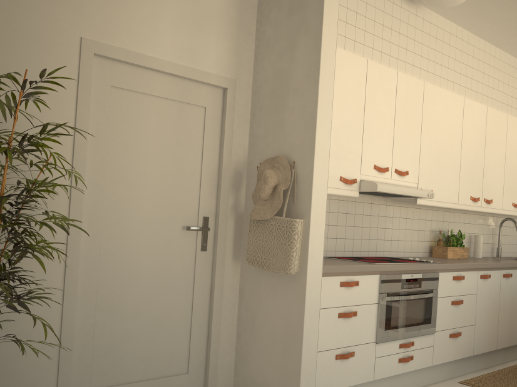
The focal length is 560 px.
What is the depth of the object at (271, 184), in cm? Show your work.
Edges: (278, 155), (264, 220)
Actual size: about 38.7 cm
Size in the image = sqrt((278 - 264)^2 + (220 - 155)^2) = 66 px
Depth = focal length * actual size / size in the image = 560 * 38.7 / 66 = 328.4 cm
